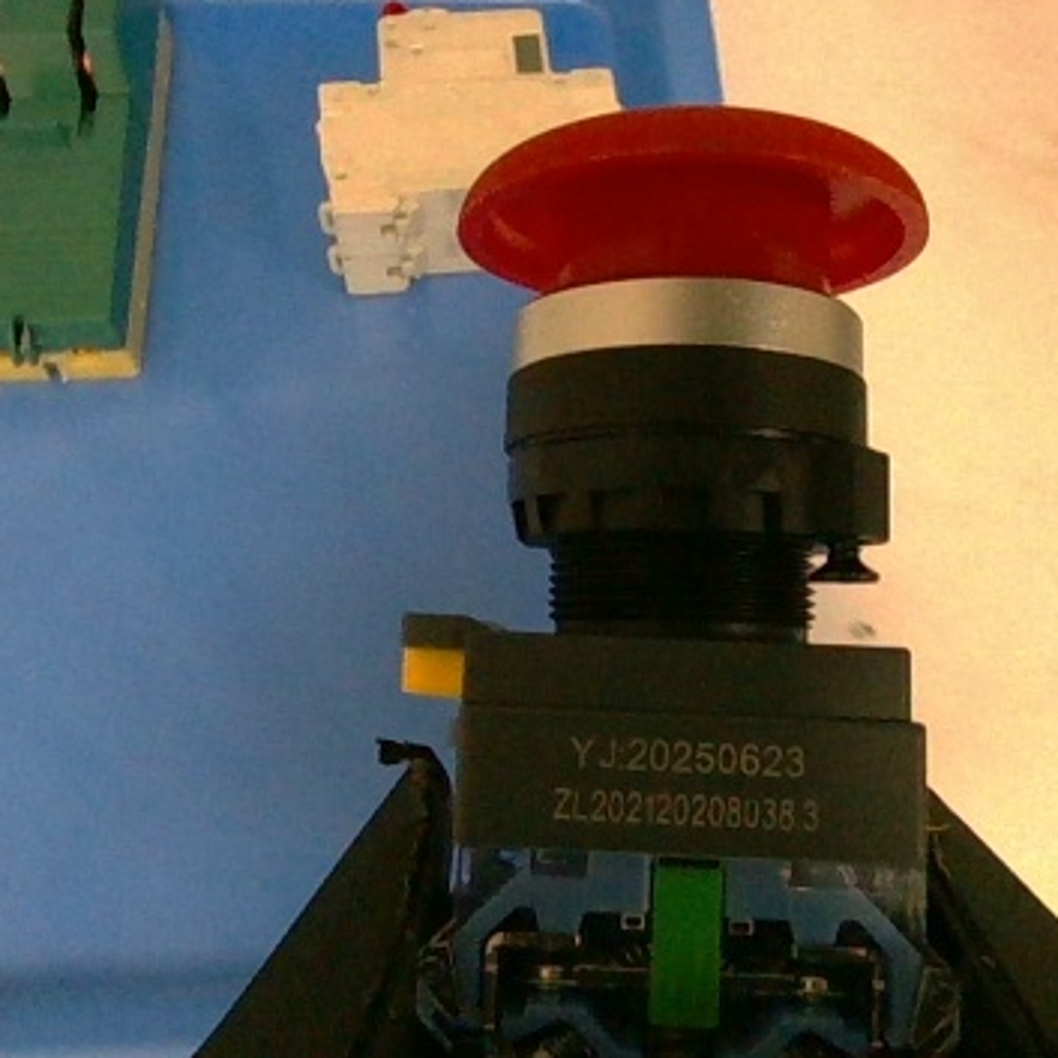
Horizontally in the camera view, the space between the block located at [46, 175] and the button located at [690, 534] lies on which side of the button located at [690, 534], right or left?
Left
If depth is the z coordinate along the optical axis, pointing away from the lens, is the depth of the red mushroom cap located at [696, 202] lower than that of the component located at [454, 154]?
Yes
Towing the red mushroom cap located at [696, 202] and the block located at [46, 175] away from the lens together, is the red mushroom cap located at [696, 202] the trailing one?
Yes
If this photo were flipped left to right, would the button located at [690, 534] appear to the right or left of the block located at [46, 175]?
Left
